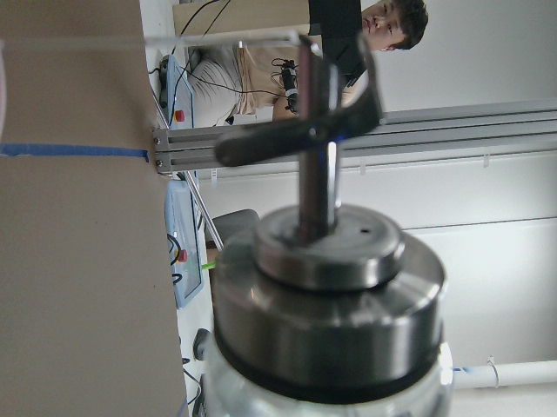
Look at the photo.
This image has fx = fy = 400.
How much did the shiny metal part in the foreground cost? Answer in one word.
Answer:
Unknown
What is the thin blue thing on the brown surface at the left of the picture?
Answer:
It looks like a strip of blue tape.
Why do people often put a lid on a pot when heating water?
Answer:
A lid keeps heat and steam in, so the water boils sooner.
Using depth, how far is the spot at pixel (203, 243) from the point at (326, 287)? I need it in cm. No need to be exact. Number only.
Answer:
114
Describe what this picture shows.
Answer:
A sideways view of a workspace shows a shiny round metal part with a shaft and a dark lever close to the camera, with a brown surface, a metal rail and a person in the background.
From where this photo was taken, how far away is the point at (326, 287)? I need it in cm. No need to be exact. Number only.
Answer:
15
